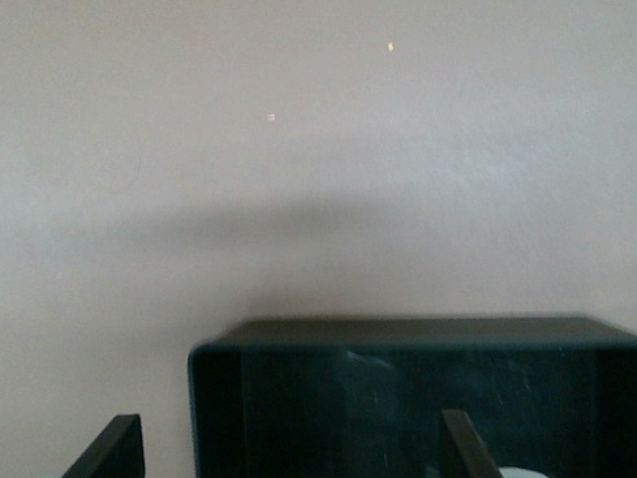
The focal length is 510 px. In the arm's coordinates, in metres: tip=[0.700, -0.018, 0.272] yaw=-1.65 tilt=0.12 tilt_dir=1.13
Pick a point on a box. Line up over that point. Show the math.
Box: pixel (317, 410)
Spot straight below the gripper: (345, 282)
Offset right in the image ≈ -0.025 m
Offset up in the image ≈ -0.110 m
Image right, in the arm's axes = (cos(yaw), sin(yaw)) = (cos(-1.65), sin(-1.65)) = (-0.079, -0.997)
Image up, in the arm's axes = (-sin(yaw), cos(yaw)) = (0.997, -0.079)
Move = offset right × image right + offset up × image up = -0.025 × (-0.079, -0.997) + (-0.110) × (0.997, -0.079) = (-0.108, 0.034) m
Goal = tip + move = (0.700, -0.018) + (-0.108, 0.034) = (0.592, 0.016) m
Distance to move = √((-0.108)² + 0.034²) = 0.113 m
Already lined up (within 0.02 m)? 0.113 ≥ 0.02, so no
